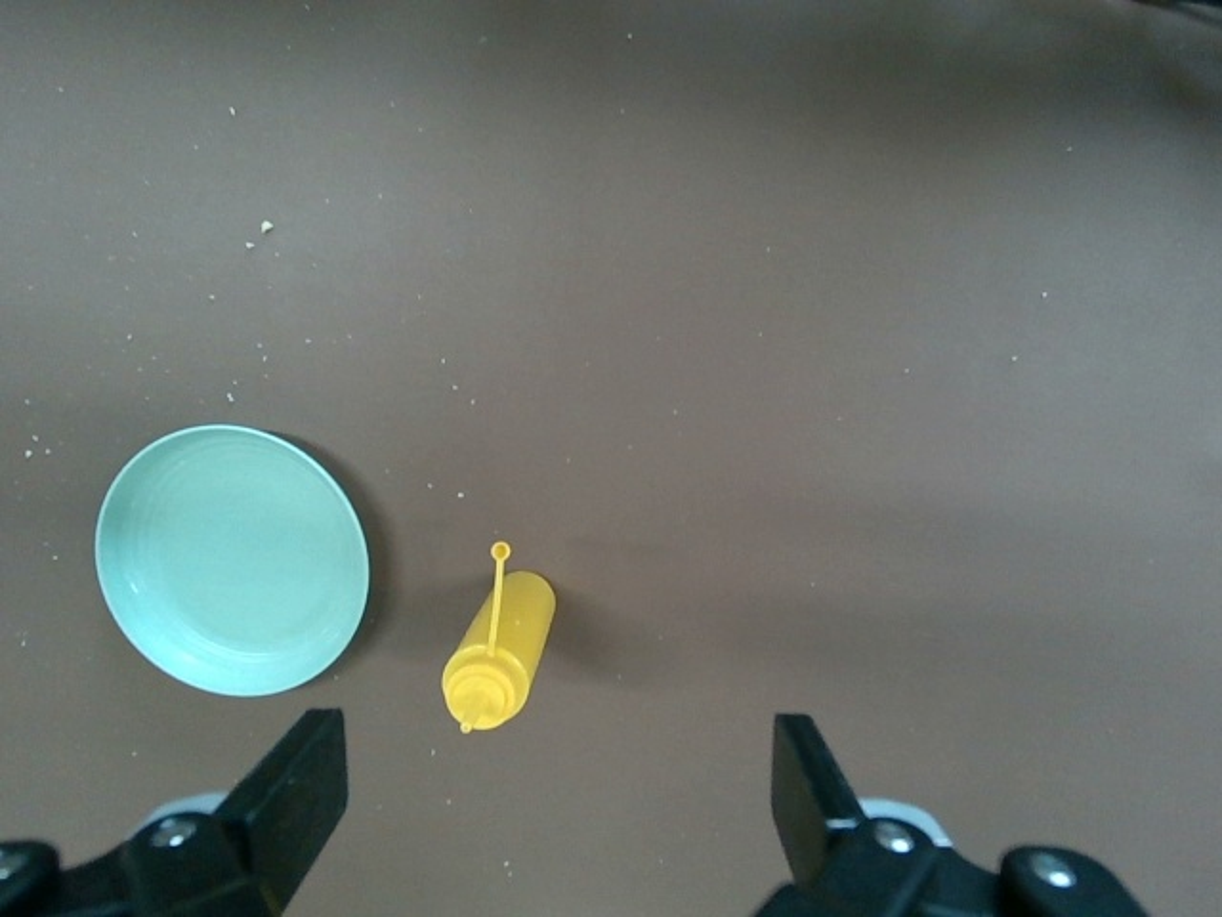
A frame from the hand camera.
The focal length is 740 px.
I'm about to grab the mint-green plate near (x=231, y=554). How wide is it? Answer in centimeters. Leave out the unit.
19.6

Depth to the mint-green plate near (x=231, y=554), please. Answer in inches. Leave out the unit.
21.2

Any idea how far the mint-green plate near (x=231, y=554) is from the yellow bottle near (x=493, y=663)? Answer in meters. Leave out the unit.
0.262

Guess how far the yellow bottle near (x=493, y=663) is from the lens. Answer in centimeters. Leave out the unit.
39.6

